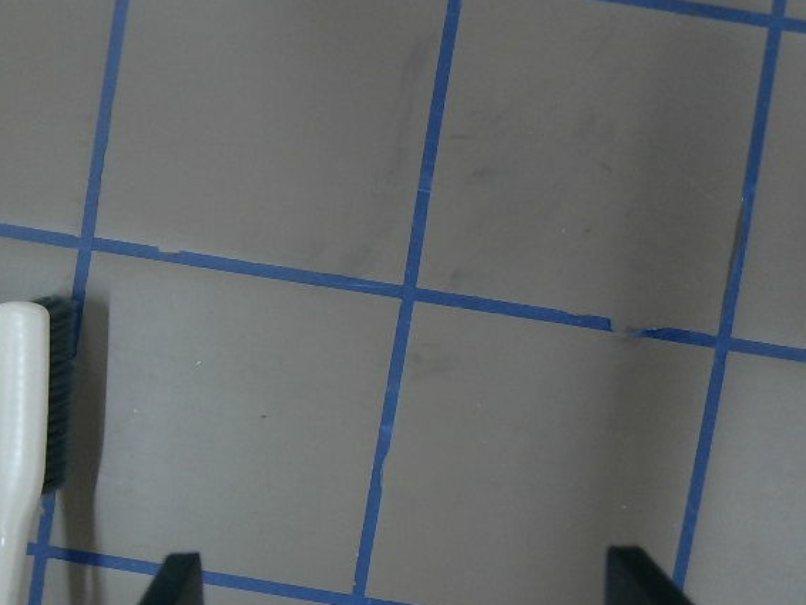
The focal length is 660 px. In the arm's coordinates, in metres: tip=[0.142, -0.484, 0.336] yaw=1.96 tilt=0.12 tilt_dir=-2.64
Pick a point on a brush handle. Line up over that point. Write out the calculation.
Brush handle: pixel (19, 392)
Where the gripper would land: (377, 414)
Error right in the picture: about -0.243 m
Error up in the picture: about 0.025 m
Picture right, in the arm's axes = (cos(yaw), sin(yaw)) = (cos(1.96), sin(1.96)) = (-0.379, 0.925)
Picture up, in the arm's axes = (-sin(yaw), cos(yaw)) = (-0.925, -0.379)
Move = error right * picture right + error up * picture up = -0.243 * (-0.379, 0.925) + 0.025 * (-0.925, -0.379) = (0.069, -0.234) m
New position = tip + move = (0.142, -0.484) + (0.069, -0.234) = (0.211, -0.718) m
Distance to move = sqrt(0.069^2 + (-0.234)^2) = 0.244 m
Lined up before moving (within 0.02 m)? 0.244 >= 0.02, so no
